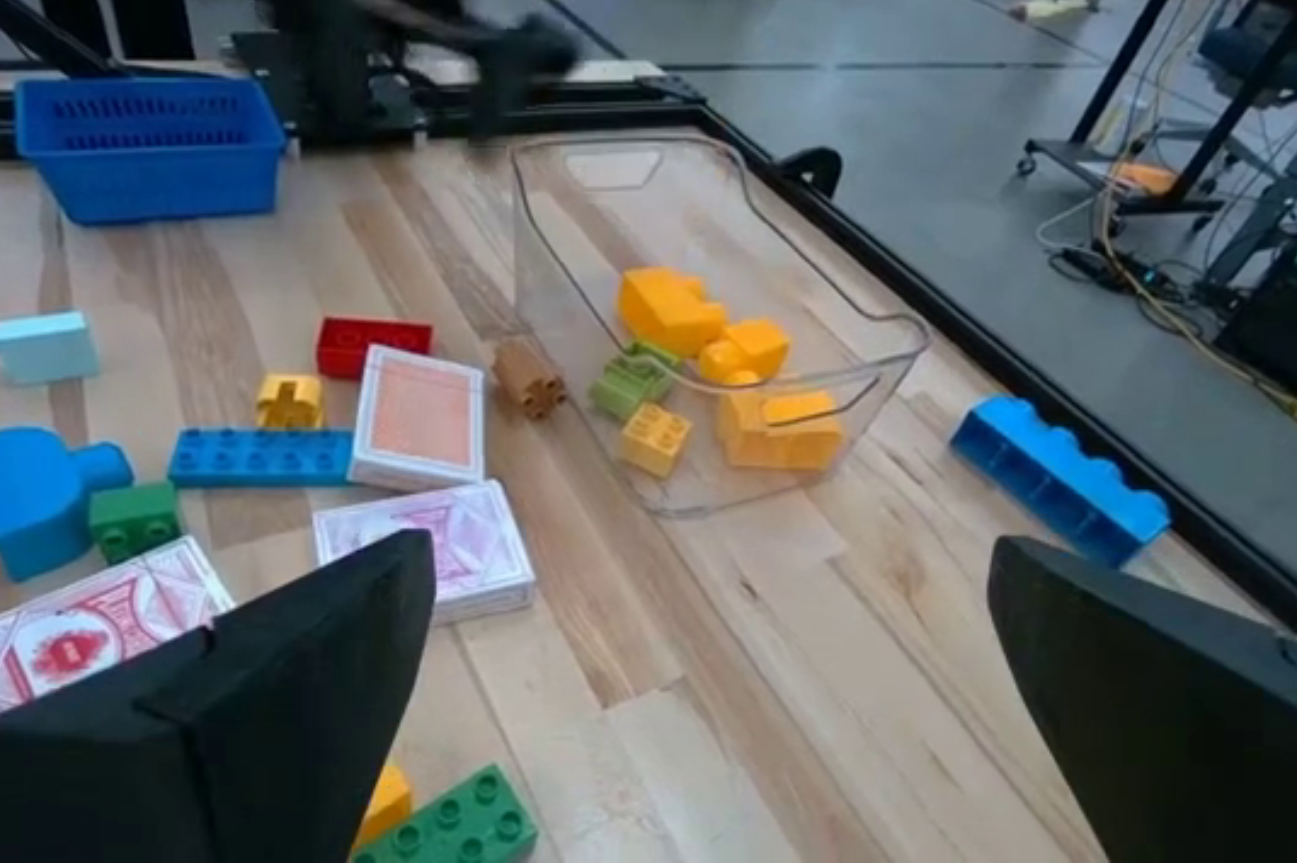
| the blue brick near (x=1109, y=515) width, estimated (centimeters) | 5.2 |
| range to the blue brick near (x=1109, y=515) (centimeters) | 46.6 |
